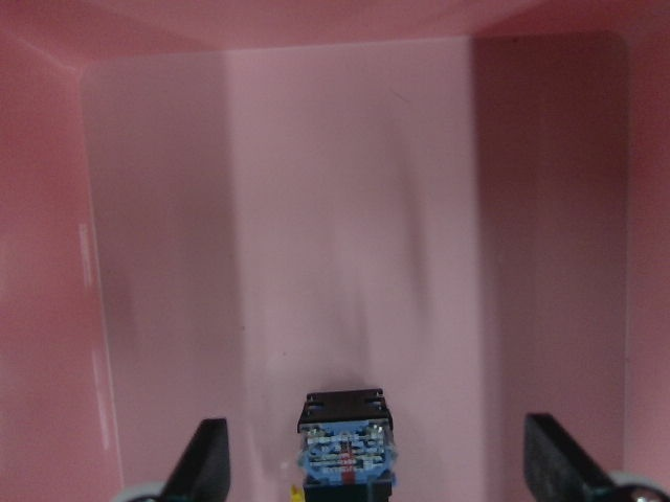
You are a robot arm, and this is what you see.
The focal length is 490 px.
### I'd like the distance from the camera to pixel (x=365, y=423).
Approx. 17.5 cm

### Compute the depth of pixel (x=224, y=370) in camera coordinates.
Approx. 20.3 cm

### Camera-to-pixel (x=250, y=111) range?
Approx. 19.2 cm

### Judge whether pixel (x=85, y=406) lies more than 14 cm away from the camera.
Yes

